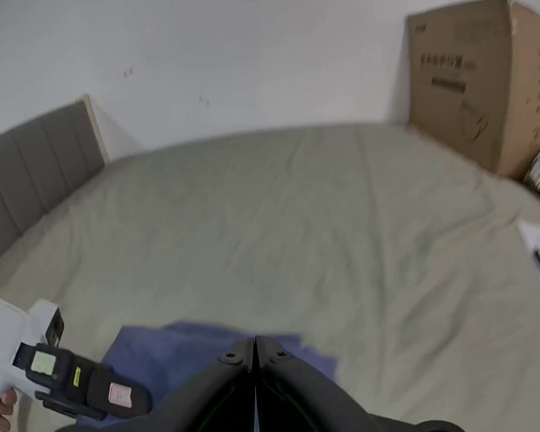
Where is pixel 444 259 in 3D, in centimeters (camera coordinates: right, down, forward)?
(25.6, 6.0, 31.5)

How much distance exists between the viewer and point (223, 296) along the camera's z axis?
318 mm

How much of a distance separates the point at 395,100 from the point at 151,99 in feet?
3.65

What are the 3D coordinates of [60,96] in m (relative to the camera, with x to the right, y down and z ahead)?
(-1.118, -0.672, 0.969)

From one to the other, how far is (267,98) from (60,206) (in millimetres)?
927

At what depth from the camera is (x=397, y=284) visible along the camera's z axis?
0.29m

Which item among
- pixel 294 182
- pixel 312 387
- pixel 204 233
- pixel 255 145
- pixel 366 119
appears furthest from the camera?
pixel 366 119

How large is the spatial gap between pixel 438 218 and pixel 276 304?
32.8 centimetres

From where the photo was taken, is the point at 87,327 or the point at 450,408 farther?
the point at 87,327

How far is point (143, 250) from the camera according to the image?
1.379ft

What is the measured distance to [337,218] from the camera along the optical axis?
434 millimetres

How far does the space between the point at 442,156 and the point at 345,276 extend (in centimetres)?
59.3

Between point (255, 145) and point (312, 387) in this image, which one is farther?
point (255, 145)

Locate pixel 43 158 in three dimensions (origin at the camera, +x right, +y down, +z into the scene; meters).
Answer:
(-0.872, -0.238, 0.711)

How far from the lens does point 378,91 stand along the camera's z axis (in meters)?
0.98

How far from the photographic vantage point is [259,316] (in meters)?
0.28

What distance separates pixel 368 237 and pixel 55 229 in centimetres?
79.1

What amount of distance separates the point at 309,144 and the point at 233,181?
1.052ft

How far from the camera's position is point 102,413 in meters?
0.14

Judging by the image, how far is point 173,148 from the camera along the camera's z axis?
1027mm

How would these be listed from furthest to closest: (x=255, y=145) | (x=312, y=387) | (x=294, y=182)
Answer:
(x=255, y=145)
(x=294, y=182)
(x=312, y=387)

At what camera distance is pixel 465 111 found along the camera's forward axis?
24.13 inches

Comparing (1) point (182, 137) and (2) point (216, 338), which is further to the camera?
(1) point (182, 137)
